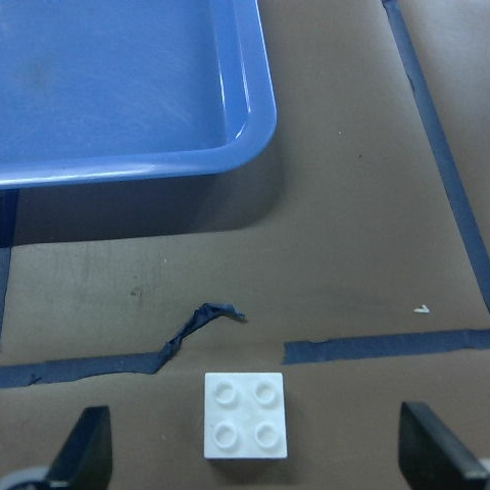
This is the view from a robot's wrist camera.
**Question:** State whether the blue tray at column 14, row 92 lies to the right or left of the block at column 243, row 402 as seen in the image.
**Answer:** left

**Question:** To get the block at column 243, row 402 to the blue tray at column 14, row 92, which way does it have to go in the frame: down or up?
**Answer:** up

**Question:** To end up at the block at column 243, row 402, does the blue tray at column 14, row 92 have to move farther from the camera or closer to it?
**Answer:** closer

